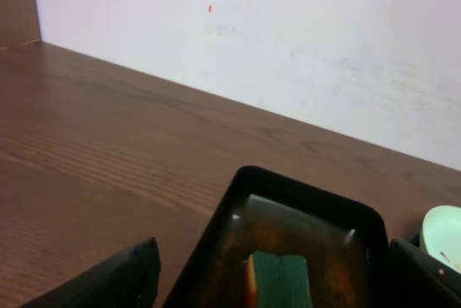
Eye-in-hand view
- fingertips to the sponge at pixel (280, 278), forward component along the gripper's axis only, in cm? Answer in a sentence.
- The gripper's remaining advance to be level with the sponge at pixel (280, 278) is 9.6cm.
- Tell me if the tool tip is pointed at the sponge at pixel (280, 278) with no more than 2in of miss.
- No
